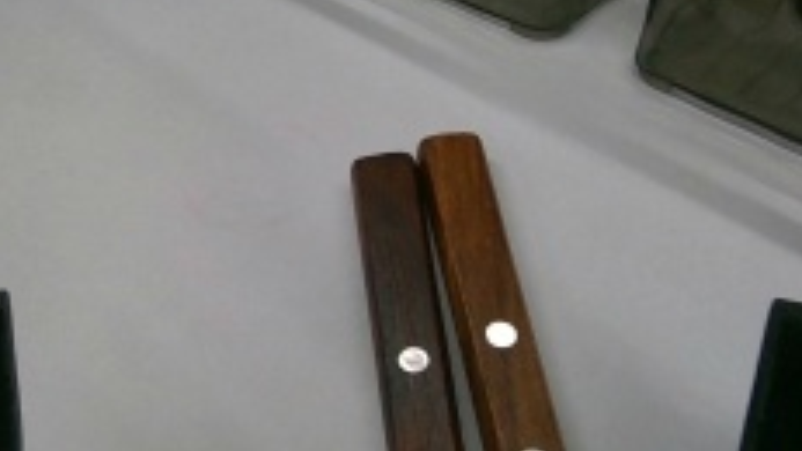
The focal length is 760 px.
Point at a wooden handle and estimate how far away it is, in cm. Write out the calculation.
Position in the image: (421, 431)
Opposite edges: (375, 364), (444, 355)
Apparent size = √((444 − 375)² + (364 − 355)²) = 70 px
Real size ≈ 1.3 cm
Depth = focal length × real size ÷ apparent size = 760 × 1.3 ÷ 70 = 14.1 cm
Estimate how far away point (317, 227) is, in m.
0.183
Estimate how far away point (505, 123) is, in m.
0.199
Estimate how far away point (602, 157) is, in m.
0.187
